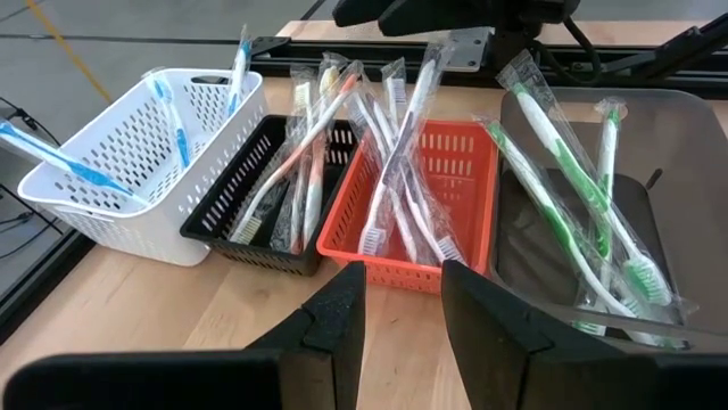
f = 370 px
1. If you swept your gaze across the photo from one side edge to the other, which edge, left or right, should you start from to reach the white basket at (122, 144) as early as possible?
left
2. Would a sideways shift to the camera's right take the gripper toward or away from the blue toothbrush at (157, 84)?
away from
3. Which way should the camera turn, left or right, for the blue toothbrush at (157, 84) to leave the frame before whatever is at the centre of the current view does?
right
